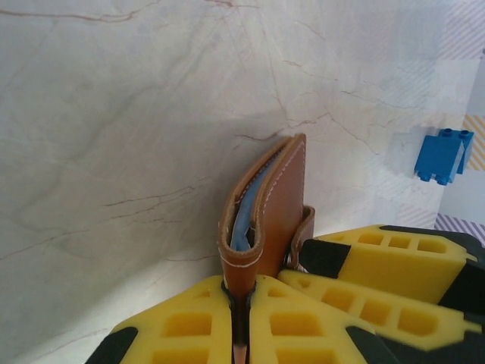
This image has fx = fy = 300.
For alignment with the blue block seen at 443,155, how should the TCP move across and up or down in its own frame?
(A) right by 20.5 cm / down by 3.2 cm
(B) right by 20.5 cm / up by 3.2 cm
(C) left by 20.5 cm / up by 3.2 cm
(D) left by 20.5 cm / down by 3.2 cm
(A) right by 20.5 cm / down by 3.2 cm
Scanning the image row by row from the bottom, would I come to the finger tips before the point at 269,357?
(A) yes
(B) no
(B) no
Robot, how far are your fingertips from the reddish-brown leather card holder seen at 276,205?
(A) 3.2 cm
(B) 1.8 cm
(A) 3.2 cm
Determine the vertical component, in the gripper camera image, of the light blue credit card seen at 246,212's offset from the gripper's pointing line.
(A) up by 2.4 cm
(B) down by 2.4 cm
(A) up by 2.4 cm
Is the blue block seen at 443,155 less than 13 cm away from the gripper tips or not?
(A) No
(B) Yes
(A) No
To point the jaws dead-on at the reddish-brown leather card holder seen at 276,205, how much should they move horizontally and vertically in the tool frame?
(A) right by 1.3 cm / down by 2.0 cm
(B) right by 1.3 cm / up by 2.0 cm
(B) right by 1.3 cm / up by 2.0 cm
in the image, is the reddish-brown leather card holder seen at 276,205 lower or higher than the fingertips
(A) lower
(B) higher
(B) higher
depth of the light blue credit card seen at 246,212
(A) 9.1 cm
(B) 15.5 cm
(A) 9.1 cm
